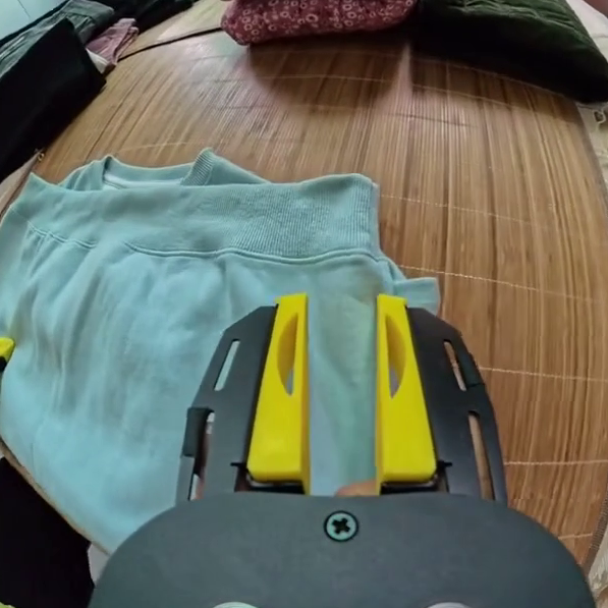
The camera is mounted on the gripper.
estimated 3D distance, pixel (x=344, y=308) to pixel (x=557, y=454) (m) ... 0.234
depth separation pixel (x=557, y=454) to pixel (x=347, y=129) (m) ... 0.130
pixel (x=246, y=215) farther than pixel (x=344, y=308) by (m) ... 0.050
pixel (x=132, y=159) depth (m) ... 0.345
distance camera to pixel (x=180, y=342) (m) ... 0.225
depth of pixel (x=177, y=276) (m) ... 0.252
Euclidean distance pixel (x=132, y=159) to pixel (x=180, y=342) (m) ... 0.307
